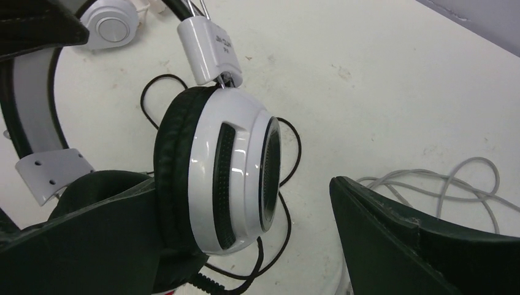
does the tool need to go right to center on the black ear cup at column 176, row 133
No
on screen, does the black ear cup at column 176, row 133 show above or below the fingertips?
Above
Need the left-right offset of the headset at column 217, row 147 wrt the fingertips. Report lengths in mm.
left: 14
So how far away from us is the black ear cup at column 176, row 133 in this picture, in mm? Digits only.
114
